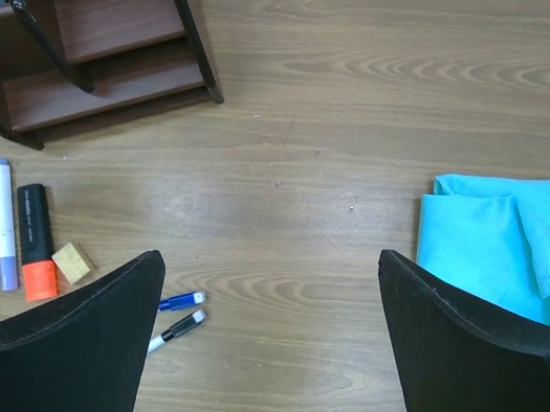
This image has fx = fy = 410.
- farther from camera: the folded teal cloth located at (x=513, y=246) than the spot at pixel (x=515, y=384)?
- Yep
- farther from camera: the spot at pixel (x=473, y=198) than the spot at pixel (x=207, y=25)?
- Nope
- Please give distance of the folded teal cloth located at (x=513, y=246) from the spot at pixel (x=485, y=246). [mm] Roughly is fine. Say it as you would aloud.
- Twenty-three millimetres
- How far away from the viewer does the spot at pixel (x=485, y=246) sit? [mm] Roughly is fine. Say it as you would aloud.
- Three hundred thirty-six millimetres
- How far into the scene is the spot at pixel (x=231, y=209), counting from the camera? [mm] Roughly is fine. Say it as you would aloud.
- Three hundred seventy-nine millimetres
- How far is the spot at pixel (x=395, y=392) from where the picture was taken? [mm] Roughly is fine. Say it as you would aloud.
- Three hundred fifty-one millimetres
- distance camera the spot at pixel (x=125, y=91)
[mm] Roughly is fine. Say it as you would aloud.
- Three hundred fifty millimetres
